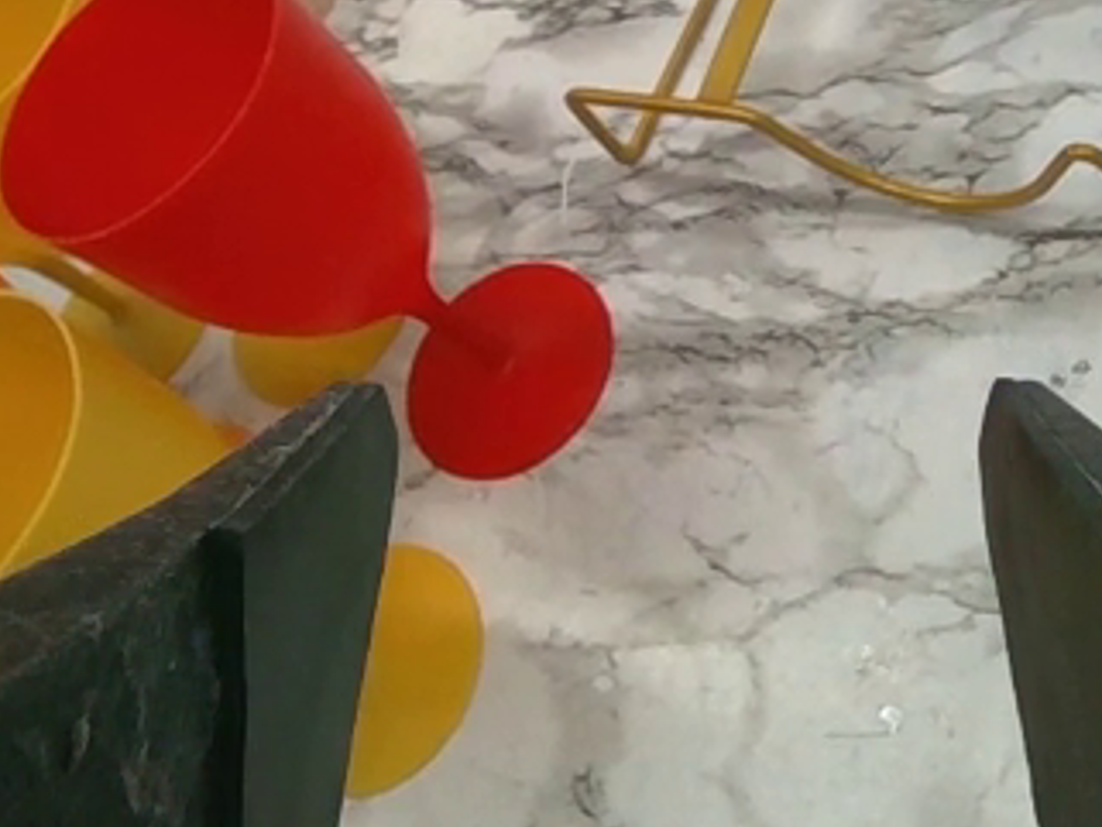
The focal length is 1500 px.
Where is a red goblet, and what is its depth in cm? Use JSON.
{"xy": [286, 255], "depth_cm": 35.4}
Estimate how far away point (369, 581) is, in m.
0.137
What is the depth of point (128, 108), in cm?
37.9
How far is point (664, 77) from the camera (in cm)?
50.9
